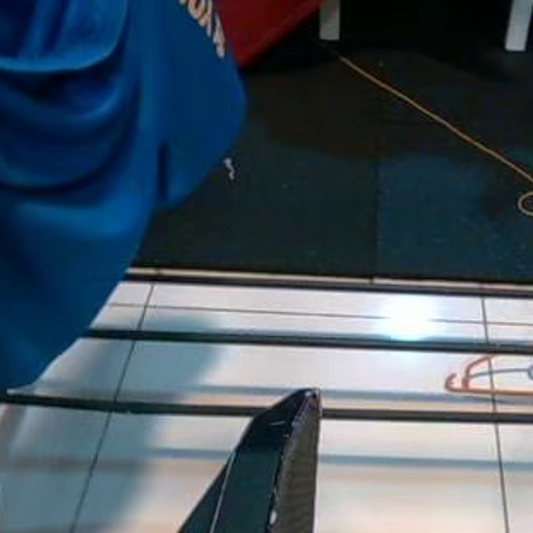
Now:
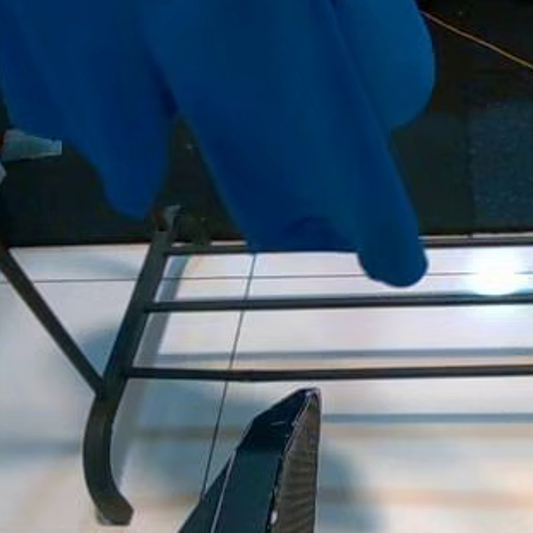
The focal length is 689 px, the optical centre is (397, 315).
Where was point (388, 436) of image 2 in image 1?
hidden
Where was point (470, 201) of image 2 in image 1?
[373, 246]
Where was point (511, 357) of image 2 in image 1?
[400, 402]
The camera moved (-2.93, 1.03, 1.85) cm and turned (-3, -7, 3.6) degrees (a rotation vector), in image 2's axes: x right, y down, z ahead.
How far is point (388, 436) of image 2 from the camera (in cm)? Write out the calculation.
Match in image 1: hidden, so can't triangulate
Estimated depth ≈ 93.3 cm
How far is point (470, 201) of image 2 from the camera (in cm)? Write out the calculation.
Match in image 1: (373, 246)
Lens distortion: small
Without the rotation = (373, 246) rotated by (3, 7, -3.6) degrees = (452, 208)
Disparity in x = 452 − 470 = -18 px
Pixels from centre = 452 − 397 = 55 px
Depth = (focal length × move right − pixels from centre × move ahead) / disparity = (689 × (-2.93) − 55 × 1.85) / (-18) = (-2018.77 − 101.75) / (-18) = -2120.52 / (-18) = 117.8 cm
